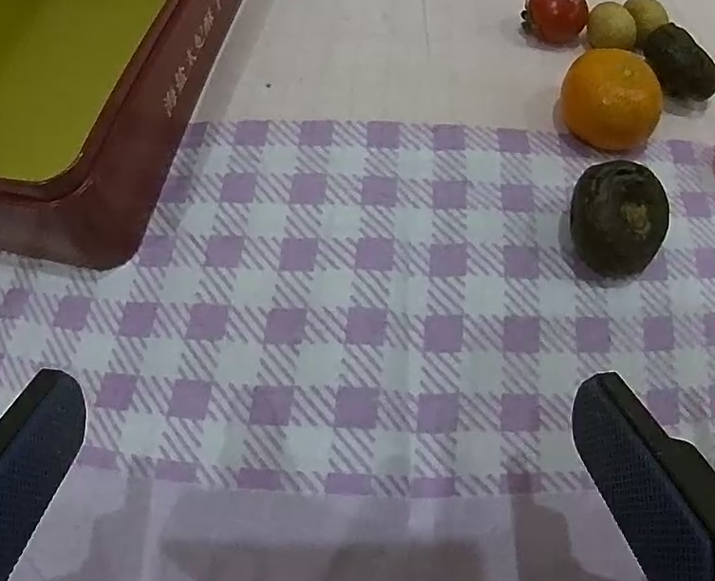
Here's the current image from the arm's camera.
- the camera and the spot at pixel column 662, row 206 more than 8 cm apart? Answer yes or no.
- yes
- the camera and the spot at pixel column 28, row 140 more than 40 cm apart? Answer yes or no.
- no
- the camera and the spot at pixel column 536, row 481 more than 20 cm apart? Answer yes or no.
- no
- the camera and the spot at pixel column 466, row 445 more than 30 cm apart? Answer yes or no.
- no
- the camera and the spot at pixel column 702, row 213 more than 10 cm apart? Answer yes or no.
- yes
